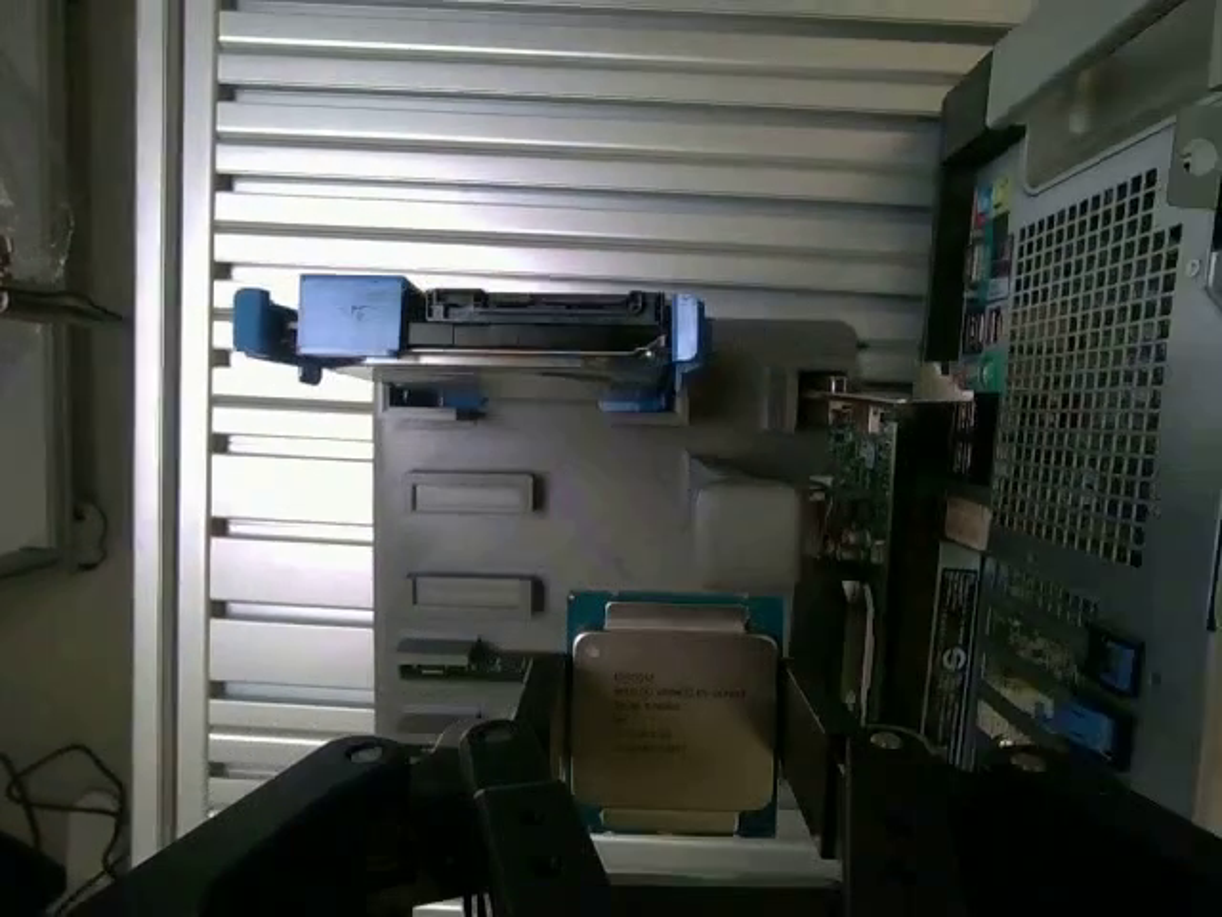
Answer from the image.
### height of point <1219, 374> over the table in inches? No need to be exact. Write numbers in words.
six inches

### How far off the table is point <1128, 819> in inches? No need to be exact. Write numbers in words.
ten inches

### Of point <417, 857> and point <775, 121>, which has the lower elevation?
point <775, 121>

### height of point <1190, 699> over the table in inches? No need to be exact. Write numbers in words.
seven inches

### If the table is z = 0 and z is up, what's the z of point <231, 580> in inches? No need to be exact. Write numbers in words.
zero inches

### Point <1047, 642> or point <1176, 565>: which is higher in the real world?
point <1176, 565>

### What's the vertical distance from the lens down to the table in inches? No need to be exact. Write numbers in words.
fourteen inches

